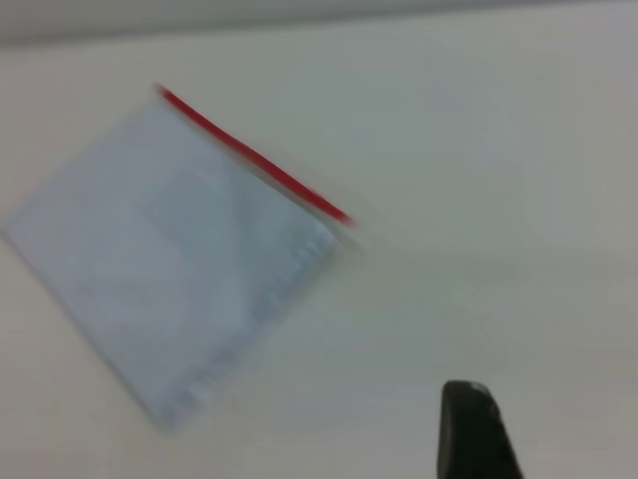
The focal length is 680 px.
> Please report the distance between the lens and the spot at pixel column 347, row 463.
Around 403 mm.
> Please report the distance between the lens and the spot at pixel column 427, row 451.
Around 399 mm.
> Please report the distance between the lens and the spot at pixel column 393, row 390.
Around 423 mm.
